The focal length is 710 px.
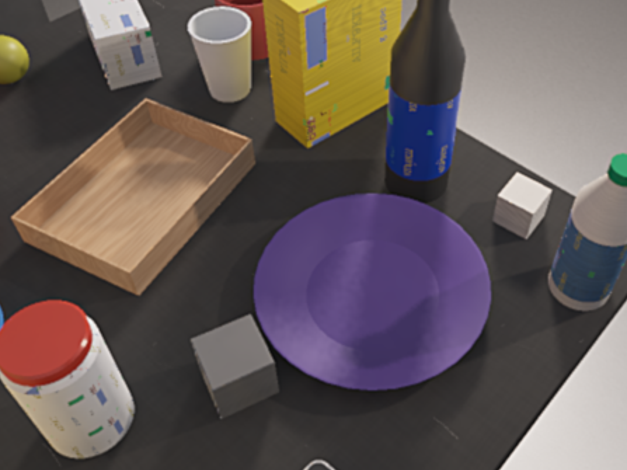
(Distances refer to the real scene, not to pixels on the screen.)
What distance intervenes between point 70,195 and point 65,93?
0.630ft

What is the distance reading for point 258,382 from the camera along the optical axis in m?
0.65

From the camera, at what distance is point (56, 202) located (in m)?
0.83

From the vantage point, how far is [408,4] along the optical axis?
8.870ft

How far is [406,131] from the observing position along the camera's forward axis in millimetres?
740

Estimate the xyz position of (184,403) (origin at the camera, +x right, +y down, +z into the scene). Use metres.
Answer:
(-0.116, 0.153, 0.682)

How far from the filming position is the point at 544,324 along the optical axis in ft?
2.33

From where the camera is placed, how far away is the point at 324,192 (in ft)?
2.75

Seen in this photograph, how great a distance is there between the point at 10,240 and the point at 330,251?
34.2 cm

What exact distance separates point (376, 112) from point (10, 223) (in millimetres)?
445

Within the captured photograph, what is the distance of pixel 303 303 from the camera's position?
2.416 feet

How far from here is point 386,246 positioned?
779 millimetres

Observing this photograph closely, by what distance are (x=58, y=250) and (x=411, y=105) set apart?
0.40m

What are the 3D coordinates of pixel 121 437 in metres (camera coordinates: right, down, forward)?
(-0.165, 0.175, 0.657)

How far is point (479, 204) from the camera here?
2.679 feet

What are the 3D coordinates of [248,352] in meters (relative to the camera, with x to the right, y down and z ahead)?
(-0.055, 0.103, 0.646)

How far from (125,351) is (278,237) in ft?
0.61
